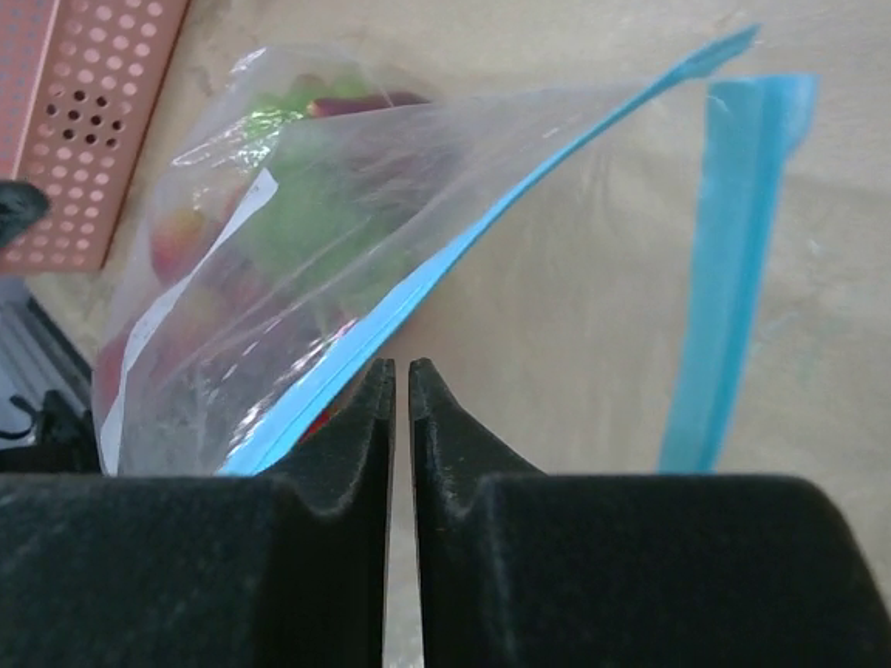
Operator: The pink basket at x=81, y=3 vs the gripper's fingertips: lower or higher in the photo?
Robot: Higher
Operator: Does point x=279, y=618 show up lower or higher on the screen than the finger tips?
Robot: Lower
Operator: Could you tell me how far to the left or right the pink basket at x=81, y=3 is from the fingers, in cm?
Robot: Left 20.9 centimetres
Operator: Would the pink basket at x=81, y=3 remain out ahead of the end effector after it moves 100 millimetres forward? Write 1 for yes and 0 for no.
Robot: 1
